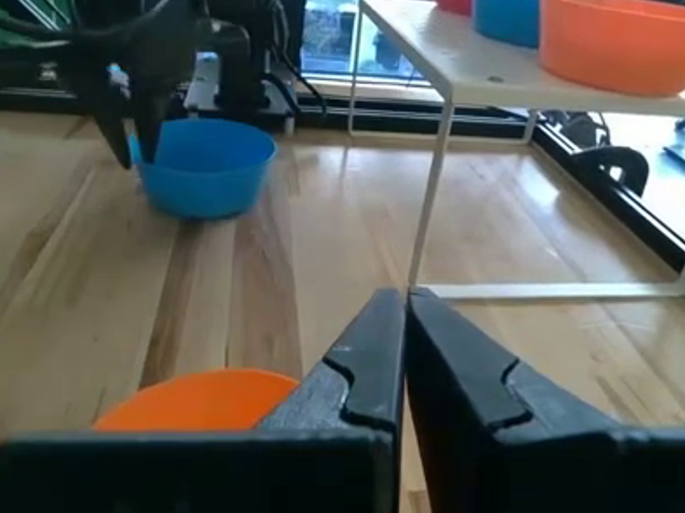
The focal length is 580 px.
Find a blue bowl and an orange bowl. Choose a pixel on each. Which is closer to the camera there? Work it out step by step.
Blue bowl: at (206, 175), depth: about 43.1 cm
Orange bowl: at (628, 46), depth: about 33.4 cm
Depths: 33.4 < 43.1
Answer: orange bowl
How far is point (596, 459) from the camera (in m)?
0.04
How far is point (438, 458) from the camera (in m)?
0.08
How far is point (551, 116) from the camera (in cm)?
73.1
